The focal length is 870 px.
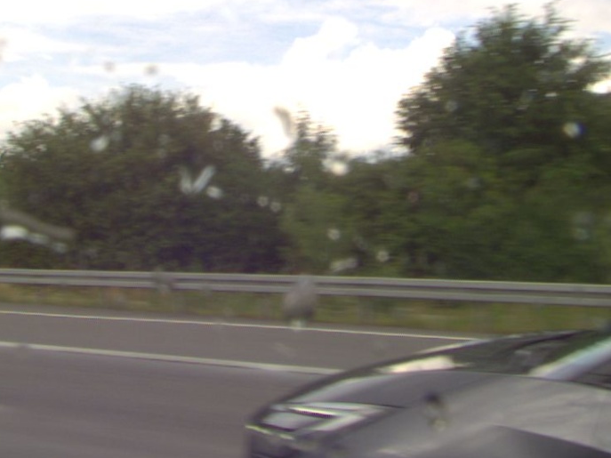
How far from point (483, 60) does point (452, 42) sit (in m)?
3.16

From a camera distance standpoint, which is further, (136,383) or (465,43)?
(465,43)

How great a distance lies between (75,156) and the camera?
3059 centimetres

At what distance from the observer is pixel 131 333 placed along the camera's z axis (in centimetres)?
1277

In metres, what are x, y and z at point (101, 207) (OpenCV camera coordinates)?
(-7.54, -0.75, 31.58)

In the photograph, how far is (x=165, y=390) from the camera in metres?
8.23

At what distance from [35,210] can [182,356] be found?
24.1 metres

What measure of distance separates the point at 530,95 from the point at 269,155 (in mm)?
10547

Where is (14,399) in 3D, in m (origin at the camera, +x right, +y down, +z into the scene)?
(-2.66, 1.50, 7.73)

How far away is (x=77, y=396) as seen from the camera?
7.93 metres

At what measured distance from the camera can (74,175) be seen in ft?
104

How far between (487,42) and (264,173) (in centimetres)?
893

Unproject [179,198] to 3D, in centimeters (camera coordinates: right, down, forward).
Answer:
(-450, -102, 3036)

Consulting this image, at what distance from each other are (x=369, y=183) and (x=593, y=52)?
819 centimetres

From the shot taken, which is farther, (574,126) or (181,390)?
(574,126)

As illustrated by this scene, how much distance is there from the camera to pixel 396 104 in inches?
1237

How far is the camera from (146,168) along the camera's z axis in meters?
31.4

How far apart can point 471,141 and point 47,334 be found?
63.0 feet

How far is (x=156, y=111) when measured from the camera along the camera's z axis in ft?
102

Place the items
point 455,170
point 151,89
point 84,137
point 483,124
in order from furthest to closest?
point 84,137, point 151,89, point 483,124, point 455,170

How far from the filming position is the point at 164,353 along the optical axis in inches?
426

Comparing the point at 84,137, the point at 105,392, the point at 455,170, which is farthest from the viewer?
the point at 84,137

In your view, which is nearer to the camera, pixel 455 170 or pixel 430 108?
pixel 455 170
